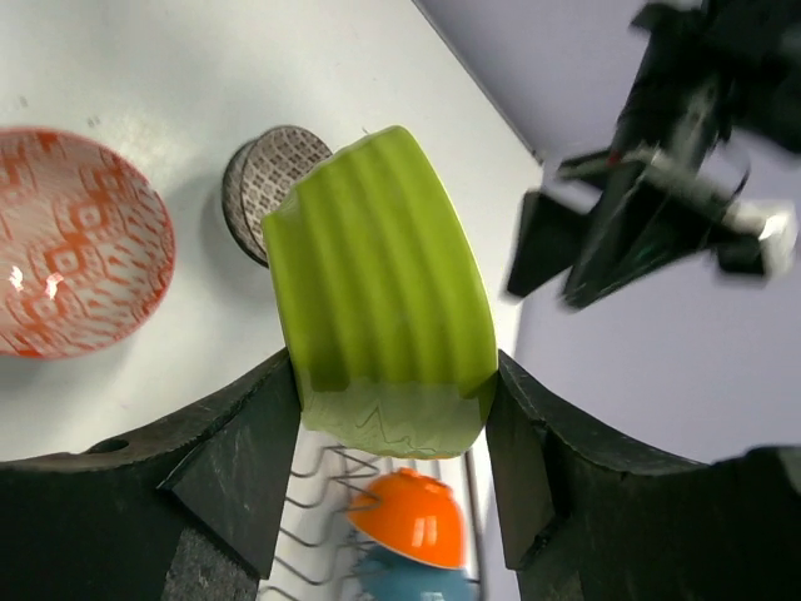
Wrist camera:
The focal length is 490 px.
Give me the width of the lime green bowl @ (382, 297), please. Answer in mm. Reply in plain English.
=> Measured across, the lime green bowl @ (382, 297) comes to 52 mm.
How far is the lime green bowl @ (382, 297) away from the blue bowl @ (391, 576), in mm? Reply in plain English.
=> As the crow flies, the lime green bowl @ (382, 297) to the blue bowl @ (391, 576) is 382 mm.
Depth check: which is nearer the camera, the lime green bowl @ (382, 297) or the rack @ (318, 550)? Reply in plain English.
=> Depth-wise, of the lime green bowl @ (382, 297) and the rack @ (318, 550), the nearer is the lime green bowl.
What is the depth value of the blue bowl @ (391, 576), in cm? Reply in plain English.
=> The z-distance from the camera to the blue bowl @ (391, 576) is 41.8 cm.
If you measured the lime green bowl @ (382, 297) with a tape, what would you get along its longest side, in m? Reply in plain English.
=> Along its longest axis, the lime green bowl @ (382, 297) measures 0.092 m.
